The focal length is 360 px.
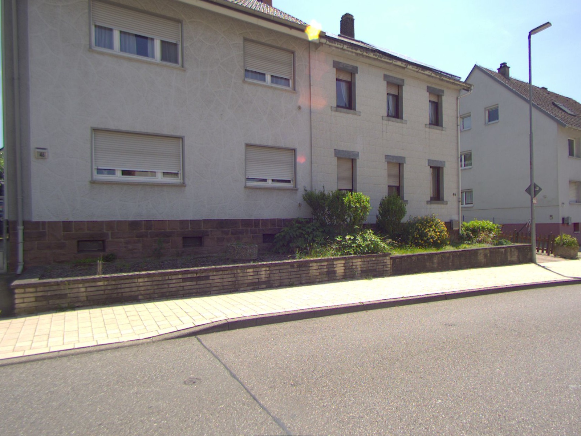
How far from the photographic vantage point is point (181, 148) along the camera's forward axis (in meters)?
9.84

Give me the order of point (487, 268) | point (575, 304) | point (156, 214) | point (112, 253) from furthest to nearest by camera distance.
point (487, 268), point (156, 214), point (112, 253), point (575, 304)

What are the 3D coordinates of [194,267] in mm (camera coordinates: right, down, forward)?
(-1803, 885, 6709)

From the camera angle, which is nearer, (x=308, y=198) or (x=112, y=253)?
(x=112, y=253)

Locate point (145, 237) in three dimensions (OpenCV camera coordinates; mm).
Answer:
(-3776, 487, 9271)

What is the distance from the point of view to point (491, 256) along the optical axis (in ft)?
39.1

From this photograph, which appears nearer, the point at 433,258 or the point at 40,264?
the point at 40,264

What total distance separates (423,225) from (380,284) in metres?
4.92

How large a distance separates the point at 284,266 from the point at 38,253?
5580mm

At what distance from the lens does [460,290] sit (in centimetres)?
726

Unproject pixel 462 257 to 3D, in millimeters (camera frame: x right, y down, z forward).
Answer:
(5309, 1174, 11045)

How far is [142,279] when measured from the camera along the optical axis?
6.15 meters

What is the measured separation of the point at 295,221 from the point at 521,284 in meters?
5.79

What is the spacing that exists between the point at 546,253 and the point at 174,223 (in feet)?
49.4

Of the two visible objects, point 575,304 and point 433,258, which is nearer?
point 575,304

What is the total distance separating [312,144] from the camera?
473 inches

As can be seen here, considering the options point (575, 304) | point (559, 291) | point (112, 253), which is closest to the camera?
point (575, 304)

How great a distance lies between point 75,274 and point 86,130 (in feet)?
12.8

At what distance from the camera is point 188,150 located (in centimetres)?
989

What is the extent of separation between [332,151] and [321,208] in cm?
238

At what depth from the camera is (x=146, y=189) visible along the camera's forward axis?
30.6ft

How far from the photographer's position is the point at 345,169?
13.1 meters

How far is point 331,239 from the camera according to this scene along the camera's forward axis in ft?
32.6
